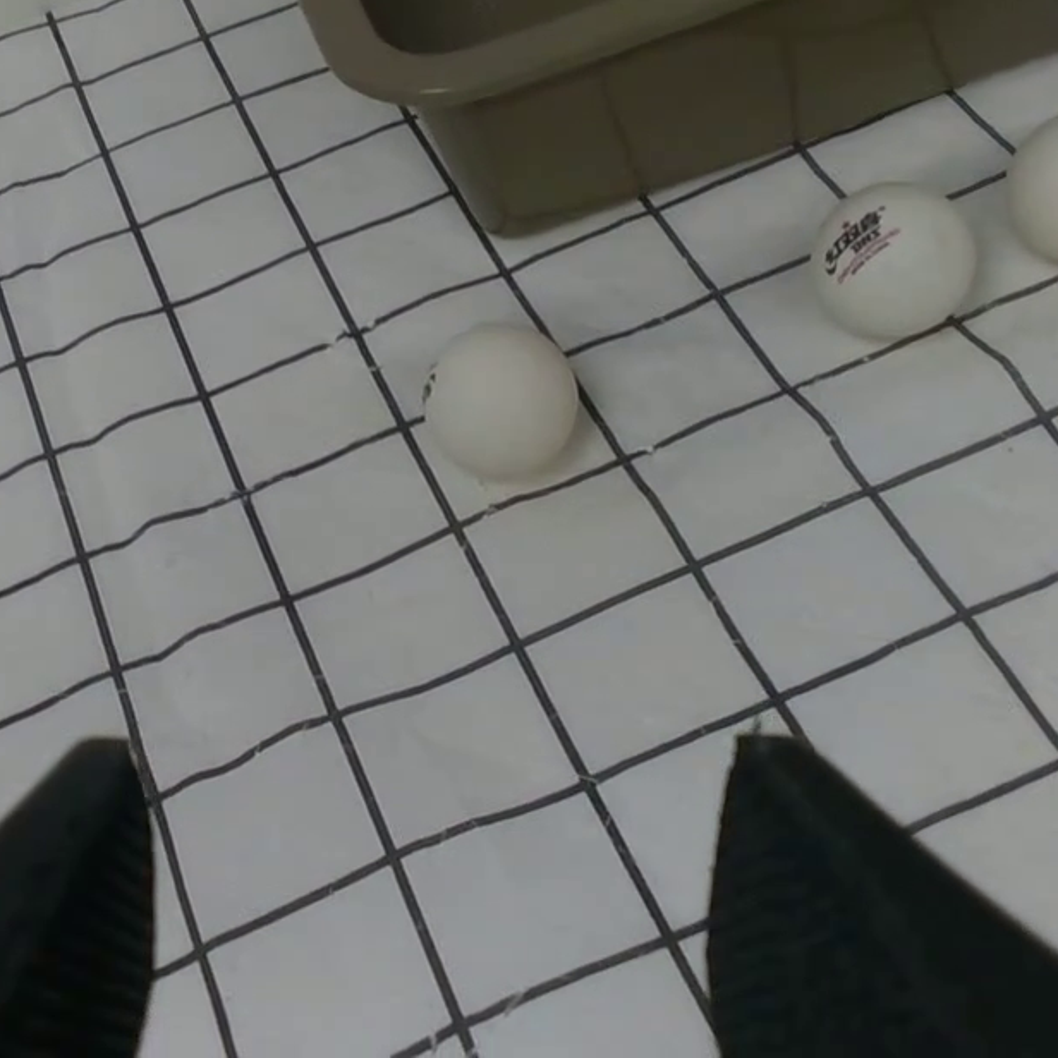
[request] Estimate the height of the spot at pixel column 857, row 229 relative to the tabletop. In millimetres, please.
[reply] About 35 millimeters.
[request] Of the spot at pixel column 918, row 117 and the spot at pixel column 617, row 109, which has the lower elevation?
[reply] The spot at pixel column 918, row 117.
